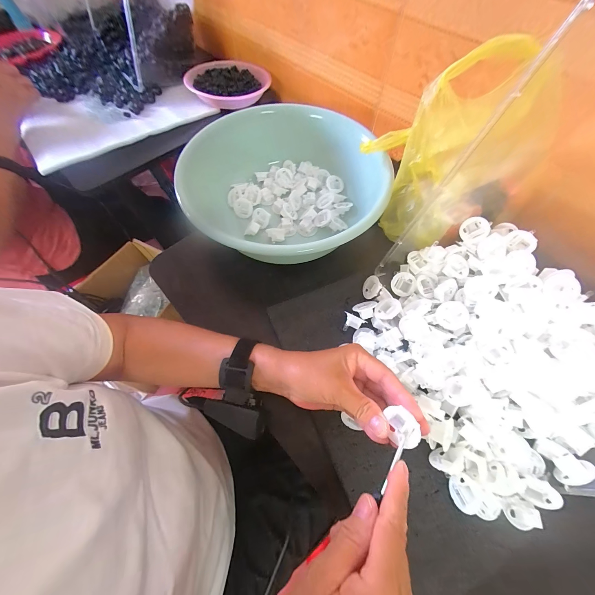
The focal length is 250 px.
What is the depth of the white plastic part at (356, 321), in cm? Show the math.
Endpoints: (345, 322), (366, 321)
True size ≈ 2.8 cm
Apparent size = √((366 − 345)² + (322 − 321)²) = 21 px
Distance = focal length × true size ÷ apparent size = 250 × 2.8 ÷ 21 = 33.3 cm
